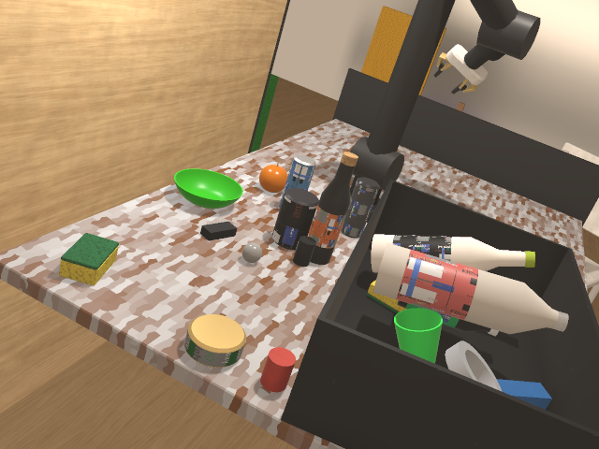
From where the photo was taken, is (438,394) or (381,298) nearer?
(438,394)

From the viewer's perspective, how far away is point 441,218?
4.014 feet

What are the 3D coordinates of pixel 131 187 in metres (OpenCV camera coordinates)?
(-0.507, -0.112, 1.777)

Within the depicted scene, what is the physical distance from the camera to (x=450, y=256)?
3.508 feet

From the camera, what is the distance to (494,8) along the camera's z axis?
4.139 ft

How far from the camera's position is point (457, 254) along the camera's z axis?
3.498 feet

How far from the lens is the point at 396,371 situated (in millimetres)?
694

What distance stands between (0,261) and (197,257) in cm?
31.5

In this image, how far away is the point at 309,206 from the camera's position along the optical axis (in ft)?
3.77

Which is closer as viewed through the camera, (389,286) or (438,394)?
(438,394)

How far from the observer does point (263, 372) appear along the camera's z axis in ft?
2.69

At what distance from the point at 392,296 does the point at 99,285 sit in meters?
0.47

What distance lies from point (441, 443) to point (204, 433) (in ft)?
3.48

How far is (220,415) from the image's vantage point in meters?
1.70

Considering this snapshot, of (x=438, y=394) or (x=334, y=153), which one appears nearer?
(x=438, y=394)

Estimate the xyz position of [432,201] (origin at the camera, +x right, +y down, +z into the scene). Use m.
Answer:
(0.282, -0.049, 1.216)

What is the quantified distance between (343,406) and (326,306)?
13.0cm
